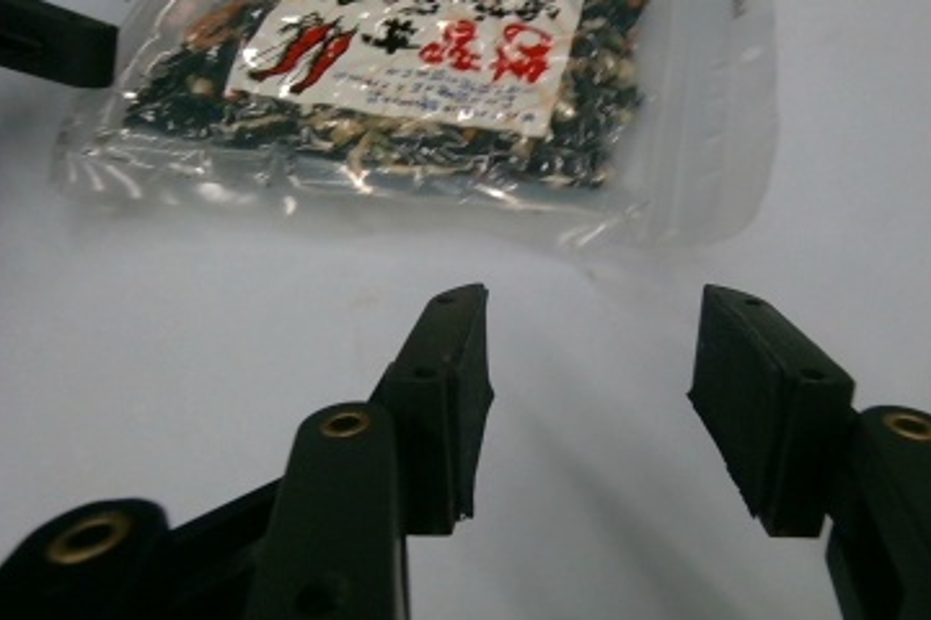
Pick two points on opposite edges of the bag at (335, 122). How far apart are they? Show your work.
Actual size ≈ 25.2 cm
Endpoints: (68, 122), (771, 122)
Apparent size = 771 - 68 = 703 px
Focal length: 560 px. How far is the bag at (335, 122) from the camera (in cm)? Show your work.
Distance from the camera = focal length × actual size / apparent size = 560 × 25.2 / 703 = 20.1 cm
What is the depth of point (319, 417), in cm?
7.2
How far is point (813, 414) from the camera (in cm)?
7.2
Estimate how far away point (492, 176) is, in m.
0.184
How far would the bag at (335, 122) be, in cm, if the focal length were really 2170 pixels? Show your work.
Distance from the camera = focal length × actual size / apparent size = 2170 × 25.2 / 703 = 77.8 cm
